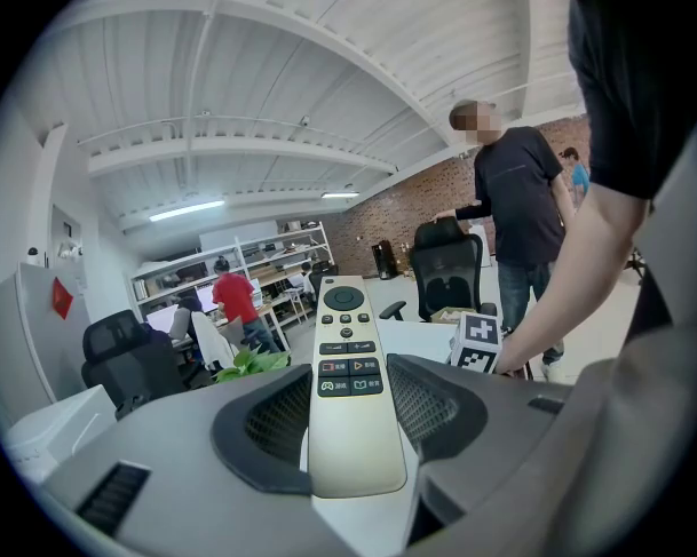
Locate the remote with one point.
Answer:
(351, 382)

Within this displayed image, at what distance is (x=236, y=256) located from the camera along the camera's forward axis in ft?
9.723

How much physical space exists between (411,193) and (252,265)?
4.064 metres

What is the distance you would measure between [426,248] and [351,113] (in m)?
2.176

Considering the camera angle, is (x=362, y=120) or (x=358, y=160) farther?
(x=358, y=160)

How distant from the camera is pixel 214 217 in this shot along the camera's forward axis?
2.840 m

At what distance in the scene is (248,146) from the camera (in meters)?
1.565

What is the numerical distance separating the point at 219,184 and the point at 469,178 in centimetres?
503.1

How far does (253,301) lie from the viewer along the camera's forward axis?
2343 mm

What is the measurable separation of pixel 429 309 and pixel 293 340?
7.387ft

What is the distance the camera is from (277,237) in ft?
10.745

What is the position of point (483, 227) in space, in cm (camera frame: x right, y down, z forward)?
(269.1, -99.9, 283.2)

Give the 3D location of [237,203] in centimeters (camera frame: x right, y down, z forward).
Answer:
(-218.5, -146.8, 286.0)

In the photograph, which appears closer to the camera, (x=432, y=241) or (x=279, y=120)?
(x=432, y=241)

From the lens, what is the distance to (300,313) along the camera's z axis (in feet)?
10.956

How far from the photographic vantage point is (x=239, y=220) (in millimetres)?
3195

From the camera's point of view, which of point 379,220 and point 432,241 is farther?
point 379,220

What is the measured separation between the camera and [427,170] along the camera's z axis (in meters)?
3.541
